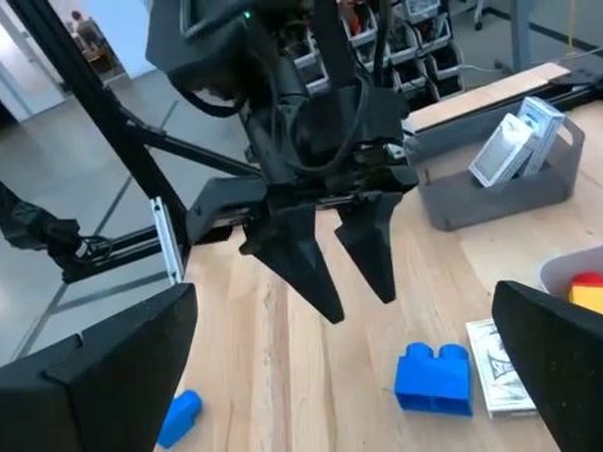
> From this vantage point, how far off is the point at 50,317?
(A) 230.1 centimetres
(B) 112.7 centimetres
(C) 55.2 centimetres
A
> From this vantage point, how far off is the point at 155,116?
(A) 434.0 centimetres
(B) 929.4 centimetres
A
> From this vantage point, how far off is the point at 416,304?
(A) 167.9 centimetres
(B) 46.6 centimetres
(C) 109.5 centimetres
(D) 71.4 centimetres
B
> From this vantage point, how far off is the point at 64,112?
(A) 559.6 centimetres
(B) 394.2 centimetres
A
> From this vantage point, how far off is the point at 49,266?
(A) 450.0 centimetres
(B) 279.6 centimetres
B
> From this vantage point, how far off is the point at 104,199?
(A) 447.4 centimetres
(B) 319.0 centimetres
B
